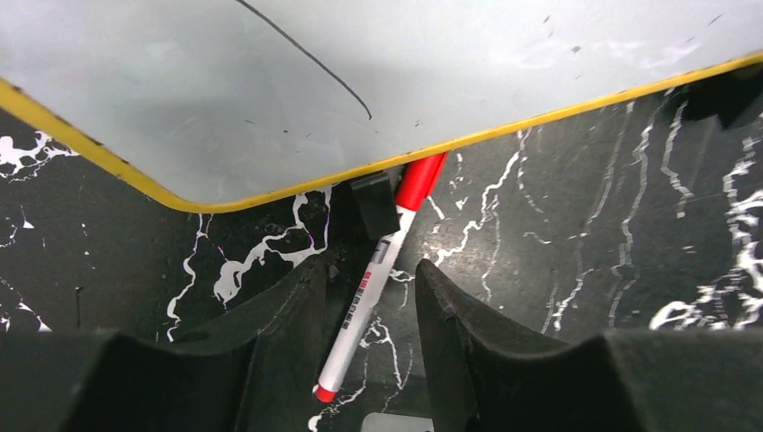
How far must the jaws travel forward to reach the level of the white marker seen at (x=422, y=171), in centimeters? A rough figure will do.
3cm
Estimate how far the whiteboard seen at (x=253, y=96) sits to the left or right of the gripper tips. Use centimeters. A rough figure will do.
3cm left
Sideways move to line up with the white marker seen at (x=422, y=171), please. Use centimeters. A rough figure will do.
2cm right
